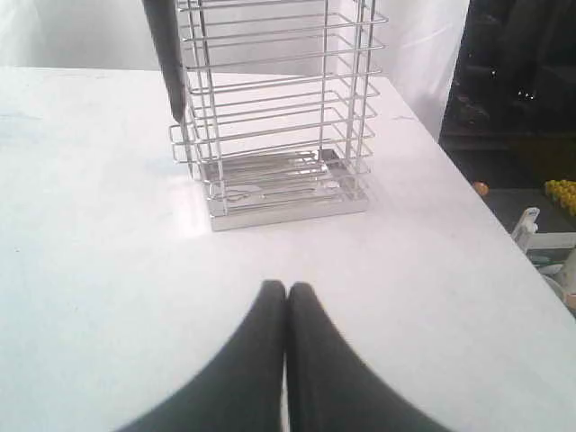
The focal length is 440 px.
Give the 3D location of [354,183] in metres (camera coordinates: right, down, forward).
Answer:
(0.065, -0.013, 0.427)

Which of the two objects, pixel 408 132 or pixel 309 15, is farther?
pixel 309 15

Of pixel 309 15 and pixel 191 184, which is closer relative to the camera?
pixel 191 184

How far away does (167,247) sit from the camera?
35.7 cm

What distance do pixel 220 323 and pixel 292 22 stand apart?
606 millimetres

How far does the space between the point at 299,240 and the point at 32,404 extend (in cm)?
20.7

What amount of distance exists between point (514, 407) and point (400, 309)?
0.277 ft

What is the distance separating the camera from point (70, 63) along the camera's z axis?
0.79m

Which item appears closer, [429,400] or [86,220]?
[429,400]

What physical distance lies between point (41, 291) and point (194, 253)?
109 mm

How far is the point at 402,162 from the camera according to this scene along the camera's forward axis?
0.47 meters

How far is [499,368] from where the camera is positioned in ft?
0.89

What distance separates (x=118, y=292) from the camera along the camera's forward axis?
0.32m

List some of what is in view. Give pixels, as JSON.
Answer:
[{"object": "wire holder", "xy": [278, 108]}]

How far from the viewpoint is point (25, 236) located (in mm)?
367

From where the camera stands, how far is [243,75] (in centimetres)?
69.0

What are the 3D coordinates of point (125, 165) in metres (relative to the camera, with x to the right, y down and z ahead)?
(-0.166, -0.033, 0.458)

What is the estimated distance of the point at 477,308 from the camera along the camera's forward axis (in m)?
0.31
